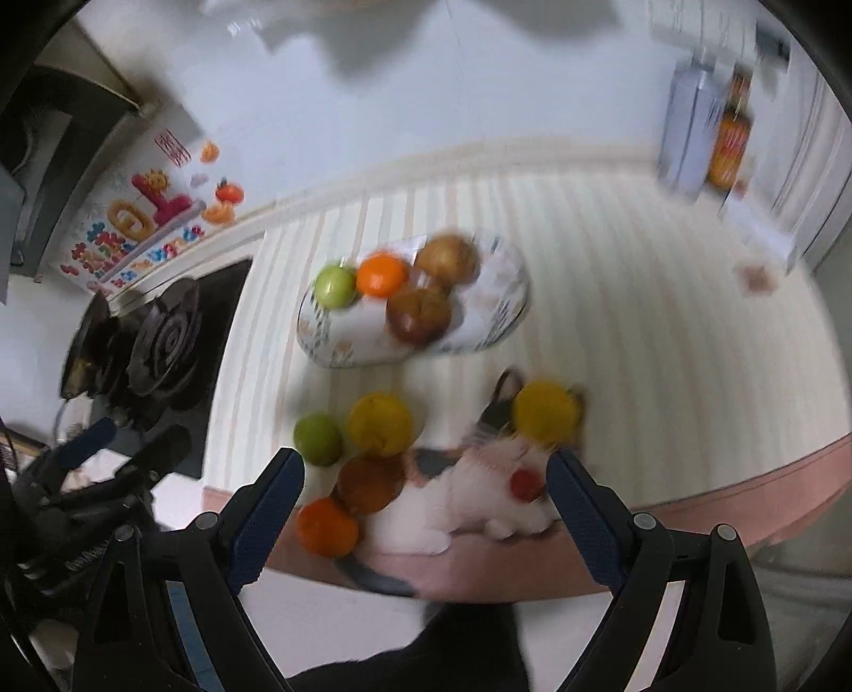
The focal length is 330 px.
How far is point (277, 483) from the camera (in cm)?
8.7
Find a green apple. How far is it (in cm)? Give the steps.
Location: (335, 291)
Edge pixels: (335, 265), (335, 309)
Apparent size = 309 - 265 = 44 px
Physical size ≈ 5.1 cm
Depth = focal length × physical size / apparent size = 330 × 5.1 / 44 = 38.2 cm
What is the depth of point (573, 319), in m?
0.325
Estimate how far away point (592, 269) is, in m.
0.340
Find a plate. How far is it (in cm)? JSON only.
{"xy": [353, 337], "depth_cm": 38.2}
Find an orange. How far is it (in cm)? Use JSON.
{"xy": [383, 272], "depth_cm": 34.8}
